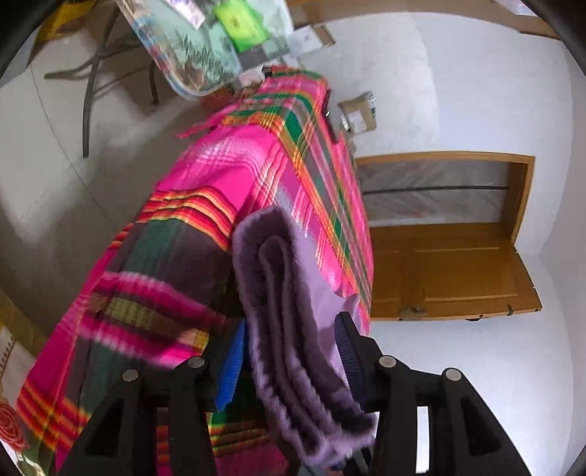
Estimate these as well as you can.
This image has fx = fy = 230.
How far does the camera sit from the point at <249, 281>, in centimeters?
13.5

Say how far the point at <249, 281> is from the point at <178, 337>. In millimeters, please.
54

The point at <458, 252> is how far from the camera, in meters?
1.512

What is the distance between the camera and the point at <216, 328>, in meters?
0.125

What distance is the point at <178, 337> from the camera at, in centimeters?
9.9

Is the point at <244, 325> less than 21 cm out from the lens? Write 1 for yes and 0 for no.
1

